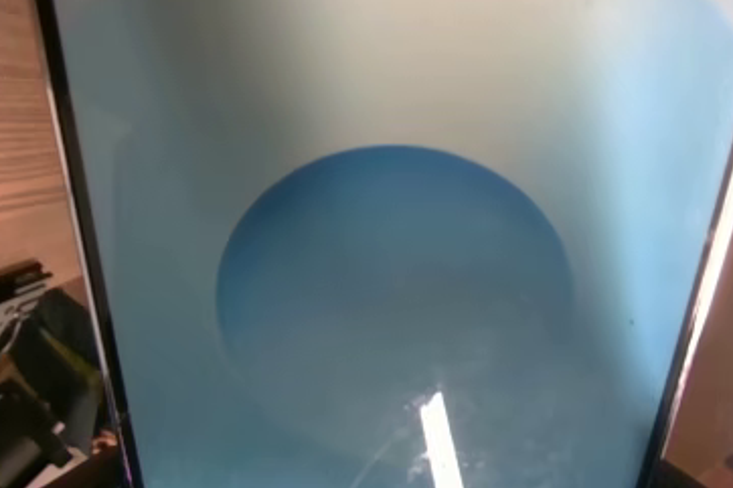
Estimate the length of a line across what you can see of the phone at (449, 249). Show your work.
True size ≈ 7.6 cm
Endpoints: (82, 249), (723, 249)
Size in pixels = 723 - 82 = 641 px
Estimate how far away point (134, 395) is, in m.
0.09
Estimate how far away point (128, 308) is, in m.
0.08
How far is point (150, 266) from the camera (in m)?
0.08
